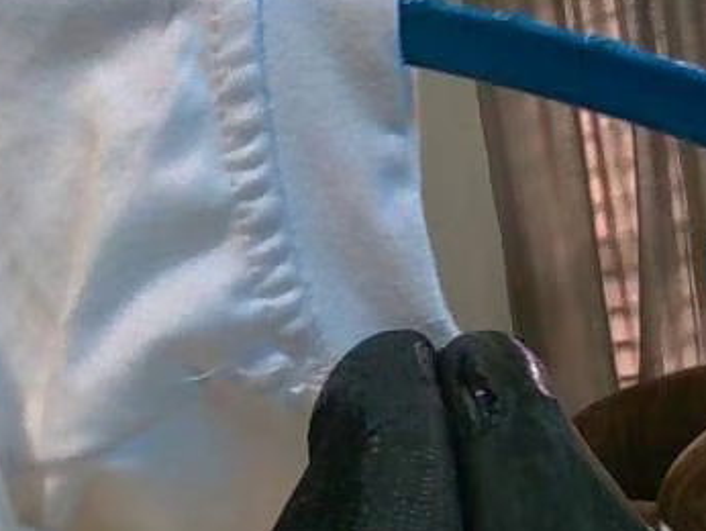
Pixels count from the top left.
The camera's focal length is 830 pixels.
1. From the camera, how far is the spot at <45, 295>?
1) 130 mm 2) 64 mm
1
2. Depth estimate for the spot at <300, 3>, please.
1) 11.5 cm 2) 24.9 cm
1
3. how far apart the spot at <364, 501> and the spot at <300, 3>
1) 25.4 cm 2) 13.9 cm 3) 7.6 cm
3
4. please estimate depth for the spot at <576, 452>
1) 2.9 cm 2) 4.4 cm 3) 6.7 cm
3
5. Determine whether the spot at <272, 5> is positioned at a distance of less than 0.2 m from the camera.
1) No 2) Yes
2
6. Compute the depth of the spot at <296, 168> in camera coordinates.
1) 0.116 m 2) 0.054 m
1
